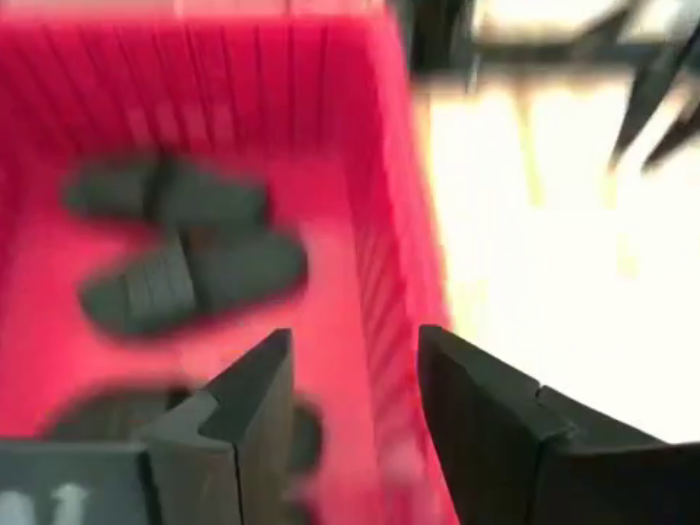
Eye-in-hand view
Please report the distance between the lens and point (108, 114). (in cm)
50.8
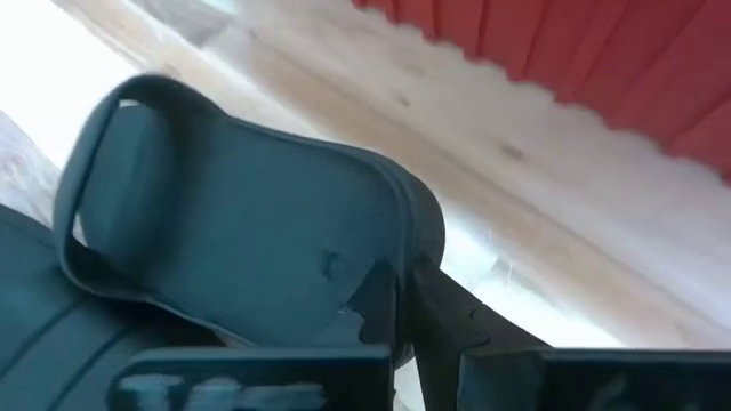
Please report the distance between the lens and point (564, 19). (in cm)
17.9
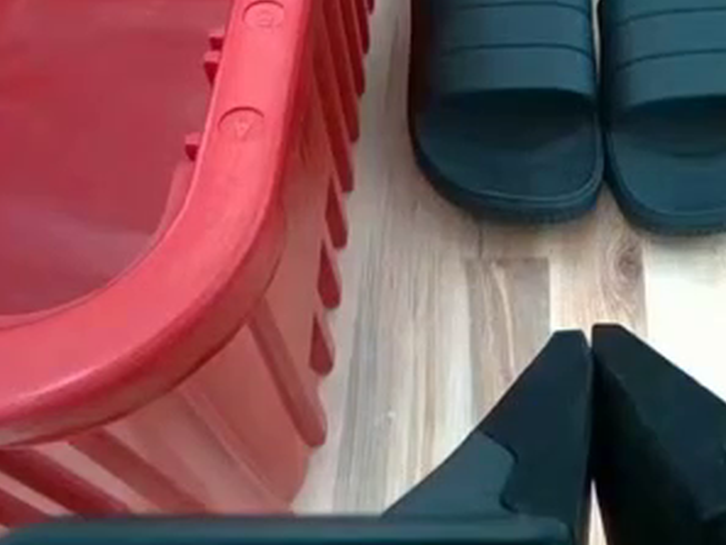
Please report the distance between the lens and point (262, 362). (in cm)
24.8
